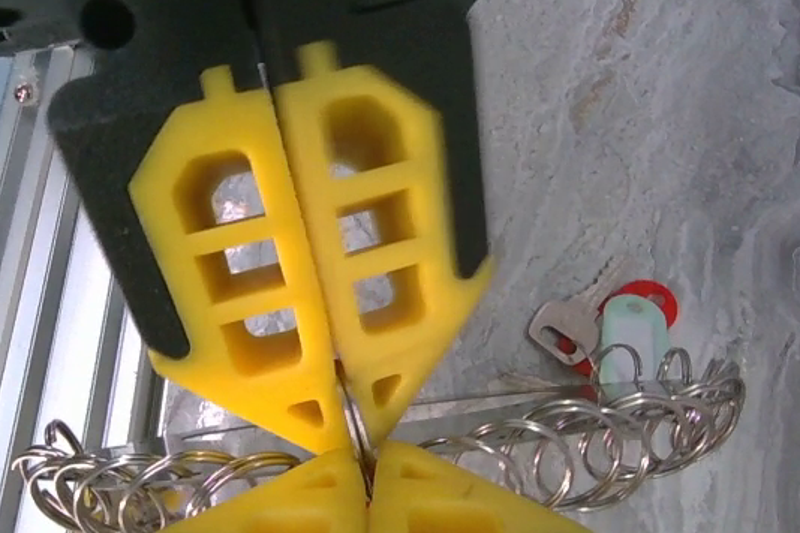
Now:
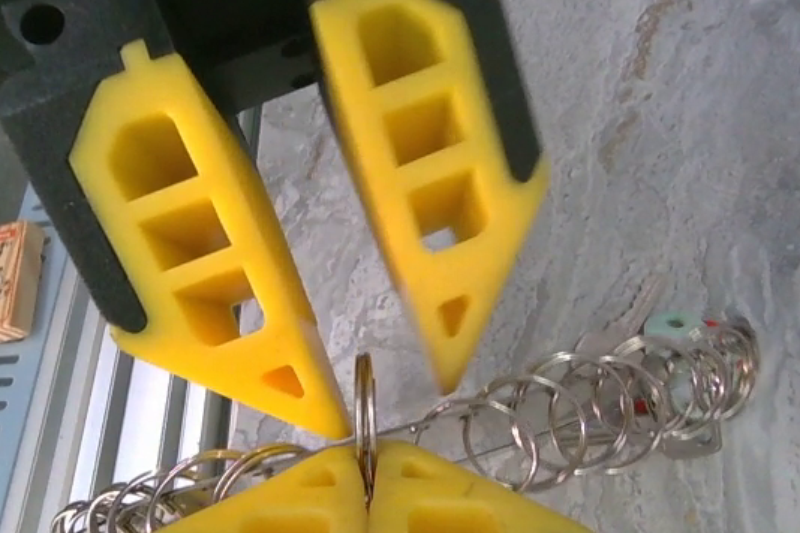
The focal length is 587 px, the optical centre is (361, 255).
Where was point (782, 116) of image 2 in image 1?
[749, 95]
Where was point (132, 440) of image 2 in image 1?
[63, 365]
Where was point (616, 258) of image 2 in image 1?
[574, 221]
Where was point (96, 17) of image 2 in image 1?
moved
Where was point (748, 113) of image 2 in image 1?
[718, 87]
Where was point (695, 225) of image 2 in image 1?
[652, 196]
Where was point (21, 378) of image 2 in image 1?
out of view
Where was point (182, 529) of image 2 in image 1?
on the gripper
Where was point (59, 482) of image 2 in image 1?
out of view
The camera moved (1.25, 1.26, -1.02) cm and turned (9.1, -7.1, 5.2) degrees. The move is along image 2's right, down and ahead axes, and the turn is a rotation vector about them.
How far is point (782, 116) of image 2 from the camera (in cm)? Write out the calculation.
Same point in image 1: (749, 95)
Lens distortion: small
Without the rotation = (749, 95) rotated by (-9.1, 7.1, -5.2) degrees = (833, 142)
Disparity in x = 833 - 782 = 51 px
Pixels from centre = 833 - 361 = 472 px
Depth = (focal length × move right - pixels from centre × move ahead) / disparity = (587 × 1.25 - 472 × (-1.02)) / 51 = (733.75 - (-481.44)) / 51 = 1215.19 / 51 = 23.8 cm
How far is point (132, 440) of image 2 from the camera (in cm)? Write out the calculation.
Same point in image 1: (63, 365)
Lens distortion: small
Without the rotation = (63, 365) rotated by (-9.1, 7.1, -5.2) degrees = (153, 480)
Disparity in y = 480 - 440 = 40 px
Pixels from centre = 480 - 255 = 225 px
Depth = (focal length × move down - pixels from centre × move ahead) / disparity = (587 × 1.26 - 225 × (-1.02)) / 40 = (739.62 - (-229.5)) / 40 = 969.12 / 40 = 24.2 cm
